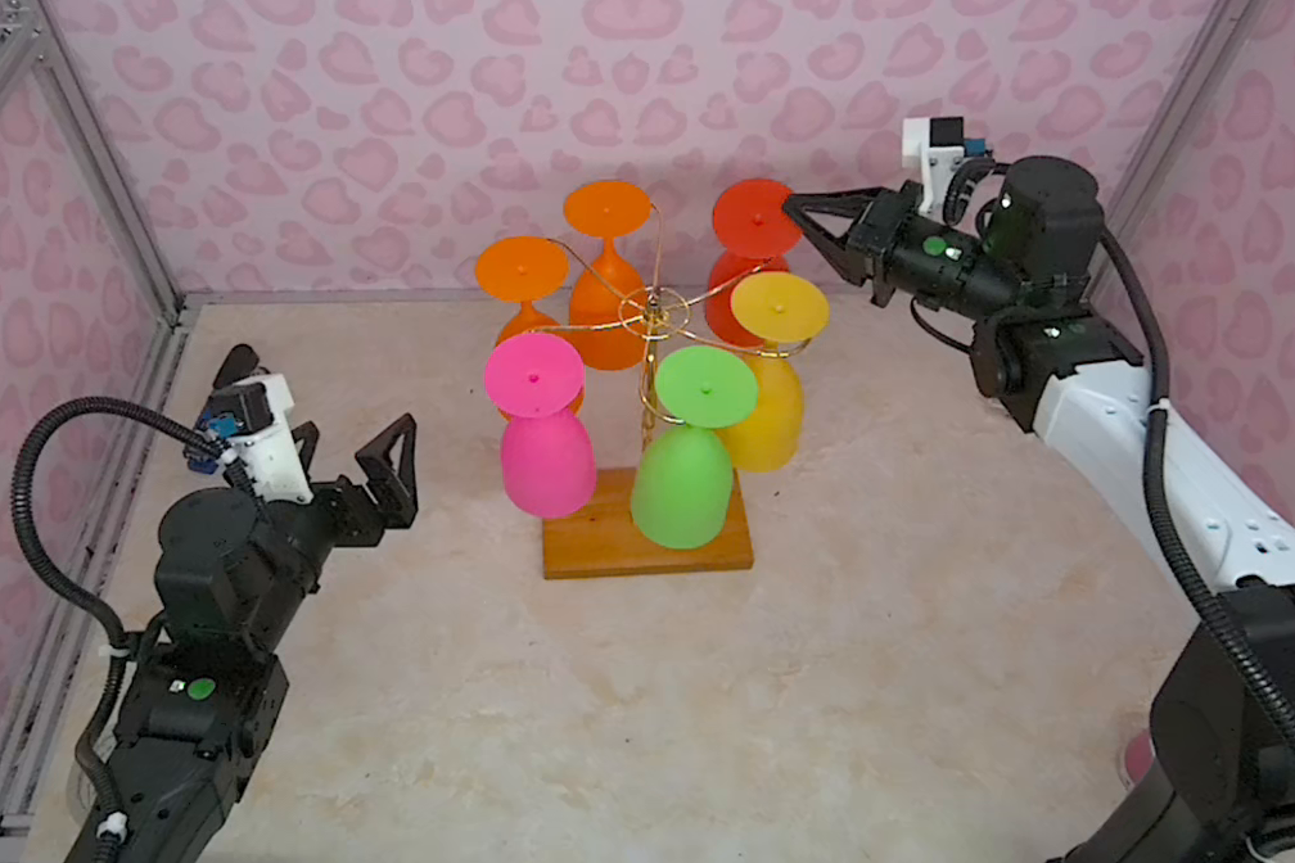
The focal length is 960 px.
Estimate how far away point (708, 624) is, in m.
0.96
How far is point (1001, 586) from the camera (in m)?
0.97
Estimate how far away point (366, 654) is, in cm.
93.5
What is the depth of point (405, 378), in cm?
115.2
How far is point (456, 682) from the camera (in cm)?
91.0
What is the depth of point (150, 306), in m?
1.23
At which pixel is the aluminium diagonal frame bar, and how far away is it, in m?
(7, 53), 0.888 m
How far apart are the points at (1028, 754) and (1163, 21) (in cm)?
74.1
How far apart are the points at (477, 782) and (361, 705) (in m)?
0.13
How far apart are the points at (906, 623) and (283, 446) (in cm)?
63.4
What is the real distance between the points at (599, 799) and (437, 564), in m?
0.28
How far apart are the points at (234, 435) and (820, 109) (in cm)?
74.5
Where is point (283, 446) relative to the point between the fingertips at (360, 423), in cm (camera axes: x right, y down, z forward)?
-2.9, 1.1, -10.6
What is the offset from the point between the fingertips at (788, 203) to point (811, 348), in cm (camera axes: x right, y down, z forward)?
0.6, 11.9, -5.1
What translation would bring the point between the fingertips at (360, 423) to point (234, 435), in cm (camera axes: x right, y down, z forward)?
-5.4, 0.2, -13.1
